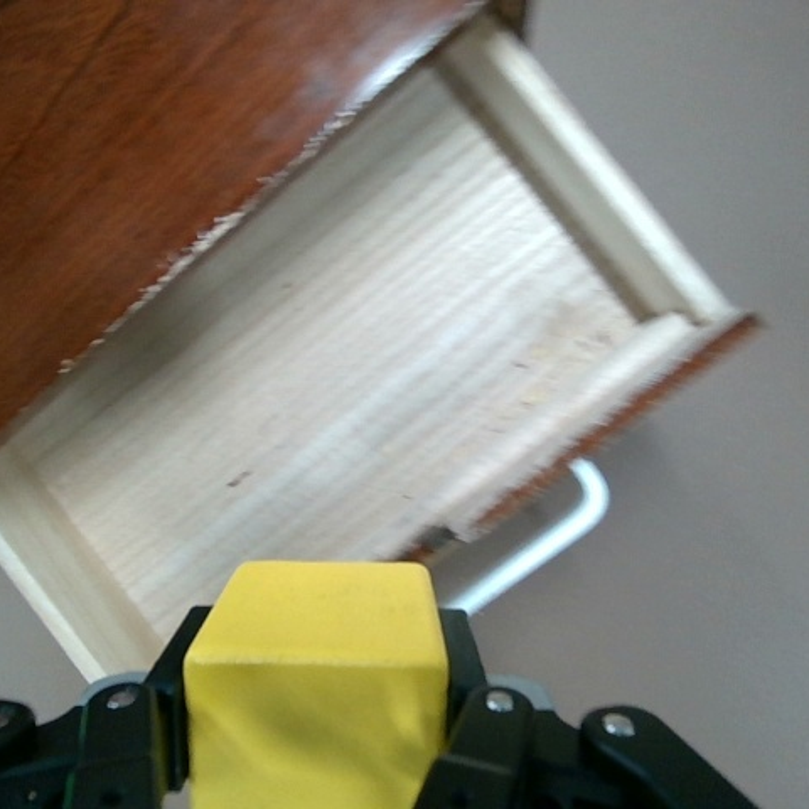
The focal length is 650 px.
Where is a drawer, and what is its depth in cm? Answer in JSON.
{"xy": [455, 299], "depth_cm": 32.1}
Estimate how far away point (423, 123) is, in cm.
31.9
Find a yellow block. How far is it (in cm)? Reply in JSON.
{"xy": [316, 669], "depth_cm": 11.3}
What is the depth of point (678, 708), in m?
0.418
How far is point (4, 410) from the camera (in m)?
0.262
